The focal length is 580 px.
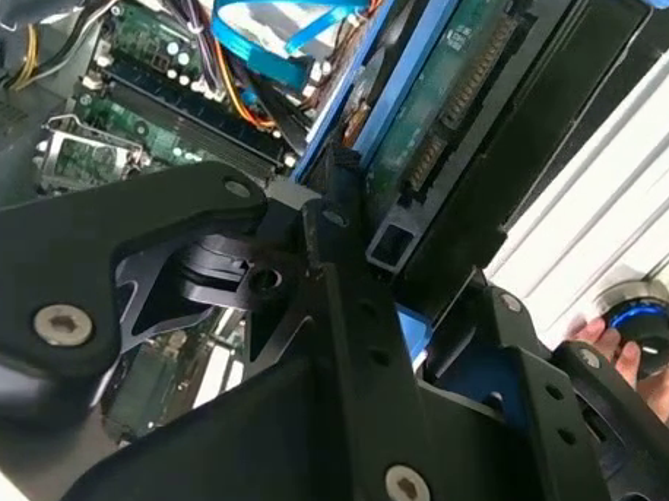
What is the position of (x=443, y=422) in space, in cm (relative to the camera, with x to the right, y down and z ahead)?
(1.6, 2.5, 8.5)

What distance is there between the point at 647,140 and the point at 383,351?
1.408 ft

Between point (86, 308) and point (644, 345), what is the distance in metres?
0.500

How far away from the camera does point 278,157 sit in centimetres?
41.5

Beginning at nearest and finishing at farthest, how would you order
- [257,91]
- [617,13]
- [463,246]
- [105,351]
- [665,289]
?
[105,351], [617,13], [463,246], [257,91], [665,289]

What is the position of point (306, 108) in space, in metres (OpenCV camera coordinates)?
(-0.018, -0.089, 0.362)

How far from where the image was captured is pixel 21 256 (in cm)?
7.3

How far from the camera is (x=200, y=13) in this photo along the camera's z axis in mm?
333

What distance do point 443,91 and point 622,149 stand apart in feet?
1.246

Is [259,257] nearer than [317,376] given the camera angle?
No

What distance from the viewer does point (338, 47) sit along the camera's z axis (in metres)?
0.330

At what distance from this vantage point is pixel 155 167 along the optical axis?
44.7cm

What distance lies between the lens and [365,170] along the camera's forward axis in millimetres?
147

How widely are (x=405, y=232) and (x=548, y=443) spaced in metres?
0.052

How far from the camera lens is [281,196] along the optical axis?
121mm

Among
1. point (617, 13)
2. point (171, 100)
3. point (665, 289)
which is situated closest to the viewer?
point (617, 13)

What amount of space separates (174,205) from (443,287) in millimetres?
58

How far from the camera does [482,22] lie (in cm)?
10.9

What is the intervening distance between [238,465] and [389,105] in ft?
0.338

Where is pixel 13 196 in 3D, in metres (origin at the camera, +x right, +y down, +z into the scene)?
(-0.234, -0.040, 0.426)

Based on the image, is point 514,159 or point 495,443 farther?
point 514,159

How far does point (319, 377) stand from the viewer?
0.081 metres

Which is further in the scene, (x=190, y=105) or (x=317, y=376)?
(x=190, y=105)
